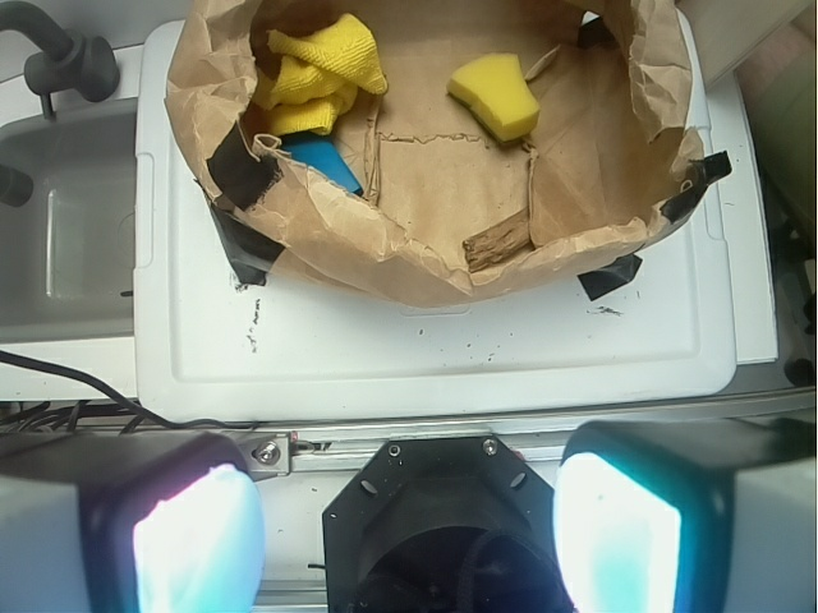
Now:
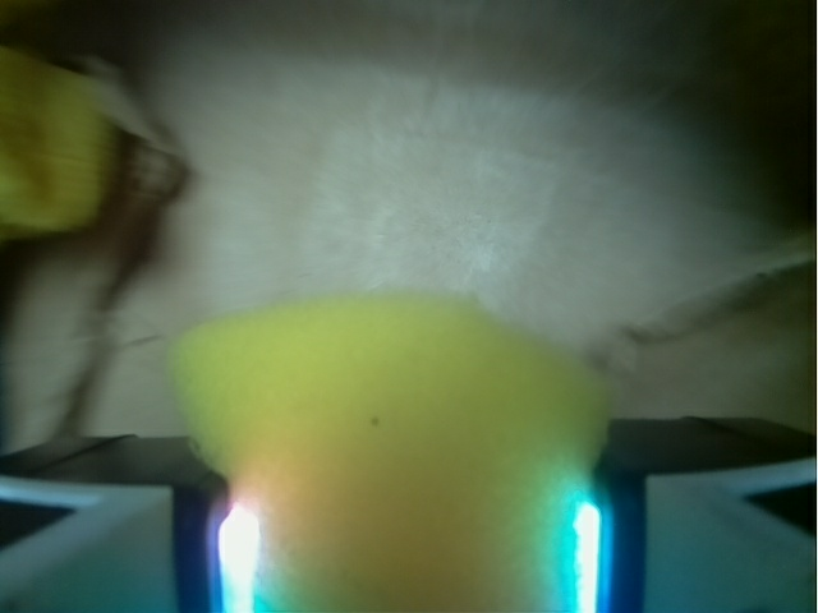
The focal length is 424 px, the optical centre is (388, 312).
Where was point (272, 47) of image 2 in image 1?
[397, 29]
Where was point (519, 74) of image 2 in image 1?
[474, 21]
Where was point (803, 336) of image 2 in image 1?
[576, 69]
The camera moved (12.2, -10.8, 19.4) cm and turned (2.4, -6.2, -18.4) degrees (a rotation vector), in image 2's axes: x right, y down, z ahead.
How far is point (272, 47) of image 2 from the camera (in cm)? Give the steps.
Match in image 1: (397, 29)
Lens distortion: too large to triangulate
Depth ~ 9.1 cm
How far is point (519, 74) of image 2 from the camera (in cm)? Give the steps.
Match in image 1: (474, 21)
Lens distortion: too large to triangulate
Depth ~ 8.4 cm
